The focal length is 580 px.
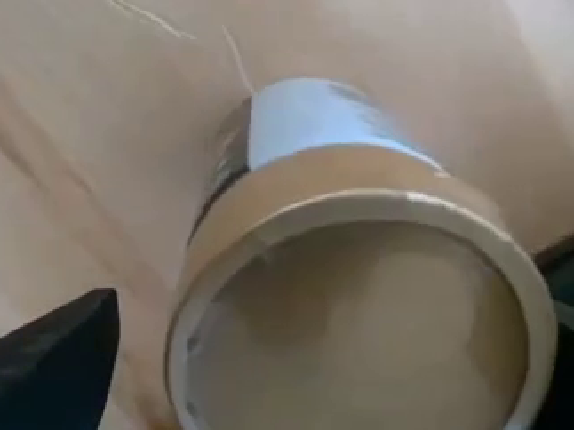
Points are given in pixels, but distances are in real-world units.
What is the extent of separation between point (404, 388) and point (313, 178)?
0.04 meters

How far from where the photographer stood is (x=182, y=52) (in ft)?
0.58

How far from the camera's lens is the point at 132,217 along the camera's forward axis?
0.20m

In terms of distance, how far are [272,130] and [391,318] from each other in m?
0.05

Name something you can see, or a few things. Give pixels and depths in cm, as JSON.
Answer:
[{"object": "tan-topped jar", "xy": [354, 349], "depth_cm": 8.7}]

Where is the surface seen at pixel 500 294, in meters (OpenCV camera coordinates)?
(0.031, 0.011, 0.084)

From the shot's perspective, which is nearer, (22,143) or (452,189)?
(452,189)

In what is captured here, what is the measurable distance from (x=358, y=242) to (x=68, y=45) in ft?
0.44

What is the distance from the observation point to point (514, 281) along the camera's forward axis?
8.2 cm

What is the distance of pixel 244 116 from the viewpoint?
0.16 m

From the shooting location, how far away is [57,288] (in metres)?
0.21

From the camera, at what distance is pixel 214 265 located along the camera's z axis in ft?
0.26

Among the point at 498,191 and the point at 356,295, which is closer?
the point at 356,295

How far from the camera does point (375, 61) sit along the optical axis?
18.0 cm

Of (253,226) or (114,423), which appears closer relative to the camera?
(253,226)

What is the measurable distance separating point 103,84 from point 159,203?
0.04m

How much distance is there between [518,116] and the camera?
18.7cm

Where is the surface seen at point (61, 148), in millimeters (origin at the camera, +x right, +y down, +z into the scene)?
(-74, -22, 187)
